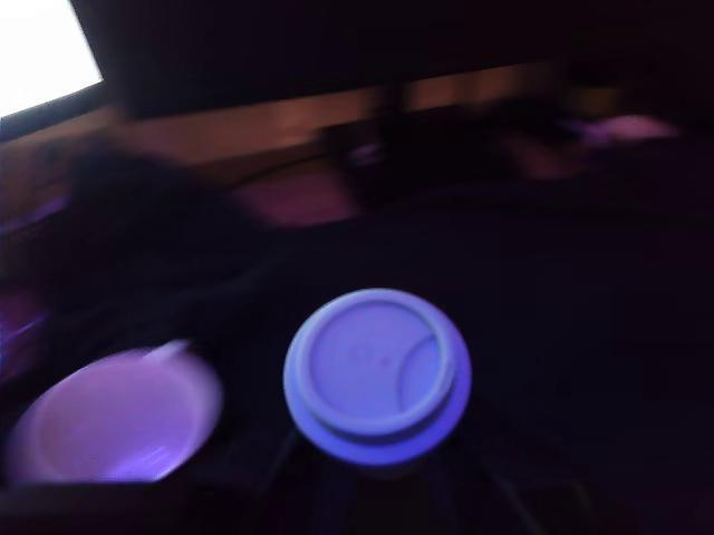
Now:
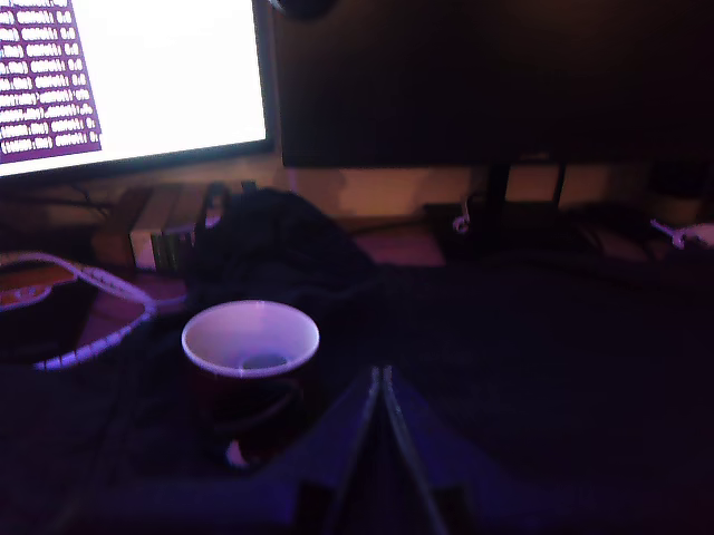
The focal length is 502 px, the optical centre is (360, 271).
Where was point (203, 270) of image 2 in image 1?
[49, 281]
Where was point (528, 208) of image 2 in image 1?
[436, 118]
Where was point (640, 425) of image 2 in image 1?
[583, 395]
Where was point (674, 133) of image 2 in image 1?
[589, 15]
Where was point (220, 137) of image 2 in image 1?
[25, 100]
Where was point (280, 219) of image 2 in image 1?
[138, 193]
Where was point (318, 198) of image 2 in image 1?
[190, 141]
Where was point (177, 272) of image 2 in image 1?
[21, 281]
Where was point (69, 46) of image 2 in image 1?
out of view
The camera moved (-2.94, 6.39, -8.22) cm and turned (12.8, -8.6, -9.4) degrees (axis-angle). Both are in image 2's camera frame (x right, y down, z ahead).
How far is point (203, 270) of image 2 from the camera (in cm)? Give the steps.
Match in image 1: (49, 281)
Lens distortion: small
With the camera's turn undone = (49, 281) rotated by (-12.8, 8.6, 9.4) degrees = (134, 347)
Shift in y = 347 - 270 = 77 px
Pixels from centre = 347 - 271 = 76 px
Depth = (focal length * move down - pixels from centre * move ahead) / shift = (502 * 6.39 - 76 * (-8.22)) / 77 = (3207.78 - (-624.72)) / 77 = 3832.5 / 77 = 49.8 cm
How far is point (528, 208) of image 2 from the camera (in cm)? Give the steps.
Match in image 1: (436, 118)
Lens distortion: small
With the camera's turn undone = (436, 118) rotated by (-12.8, 8.6, 9.4) degrees = (526, 251)
Shift in y = 251 - 208 = 43 px
Pixels from centre = 251 - 271 = -20 px
Depth = (focal length * move down - pixels from centre * move ahead) / shift = (502 * 6.39 - (-20) * (-8.22)) / 43 = (3207.78 - 164.4) / 43 = 3043.38 / 43 = 70.8 cm
